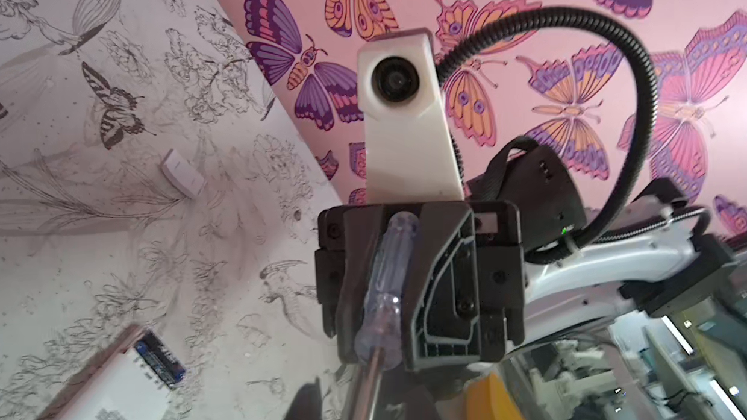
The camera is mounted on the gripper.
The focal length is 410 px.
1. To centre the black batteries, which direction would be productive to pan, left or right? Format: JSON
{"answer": "left"}
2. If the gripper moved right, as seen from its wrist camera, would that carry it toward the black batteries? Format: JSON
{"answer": "no"}
